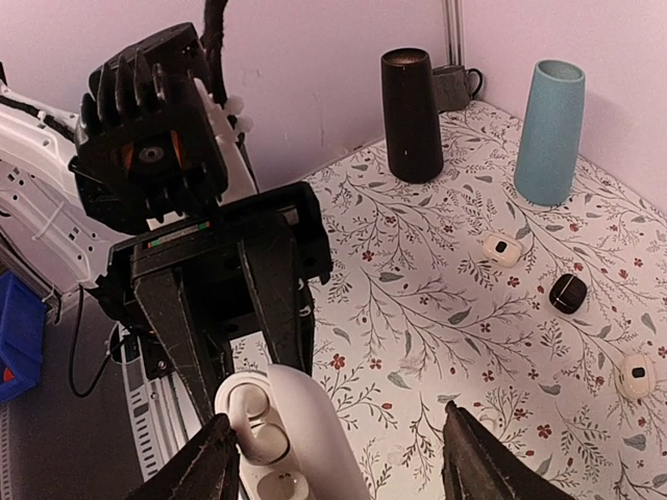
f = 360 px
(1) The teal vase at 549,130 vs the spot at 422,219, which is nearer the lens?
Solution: teal vase at 549,130
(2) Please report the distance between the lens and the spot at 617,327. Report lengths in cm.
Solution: 34.5
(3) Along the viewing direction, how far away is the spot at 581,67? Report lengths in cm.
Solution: 44.9
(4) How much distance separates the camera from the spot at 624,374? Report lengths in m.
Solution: 0.294
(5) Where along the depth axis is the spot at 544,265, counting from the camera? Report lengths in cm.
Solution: 43.1
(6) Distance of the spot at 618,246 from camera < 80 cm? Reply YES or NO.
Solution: YES
